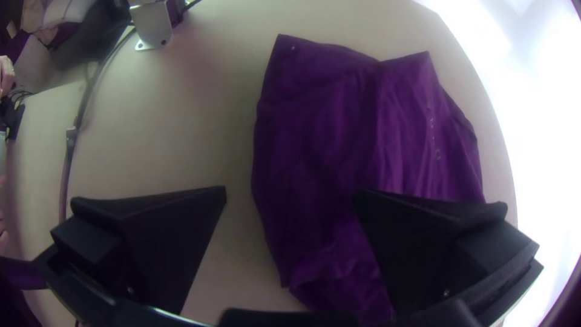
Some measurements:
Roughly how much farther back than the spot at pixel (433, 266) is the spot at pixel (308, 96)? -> 98 millimeters
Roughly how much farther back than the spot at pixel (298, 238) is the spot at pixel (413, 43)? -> 198 millimeters
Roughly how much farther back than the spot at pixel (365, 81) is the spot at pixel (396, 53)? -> 138 millimeters
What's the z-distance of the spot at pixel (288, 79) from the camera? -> 153 millimeters
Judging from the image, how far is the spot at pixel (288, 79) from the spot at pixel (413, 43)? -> 311 millimeters
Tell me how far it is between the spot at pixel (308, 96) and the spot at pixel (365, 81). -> 46 millimeters
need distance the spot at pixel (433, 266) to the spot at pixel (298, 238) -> 82 millimeters
